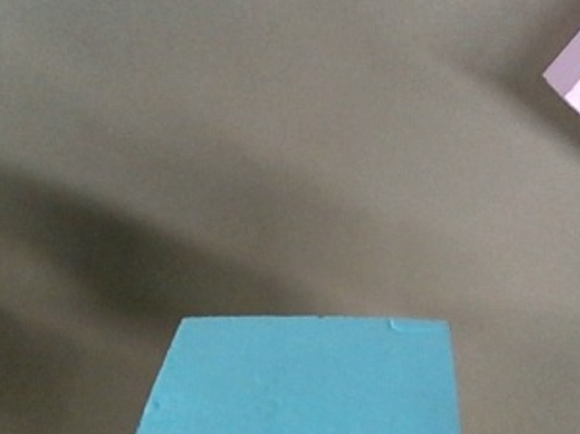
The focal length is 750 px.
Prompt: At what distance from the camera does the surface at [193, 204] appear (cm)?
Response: It's about 27.5 cm away.

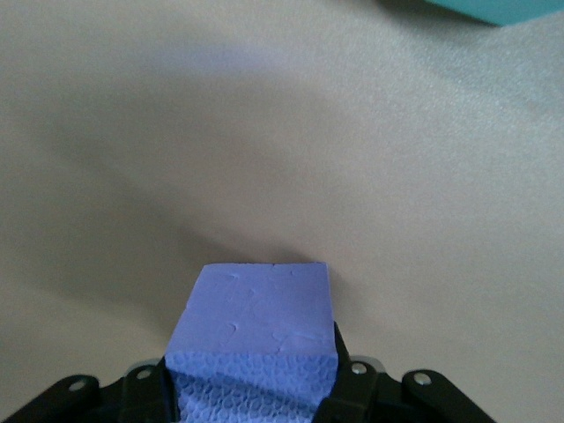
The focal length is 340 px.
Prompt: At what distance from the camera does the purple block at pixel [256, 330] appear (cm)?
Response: It's about 11.4 cm away.

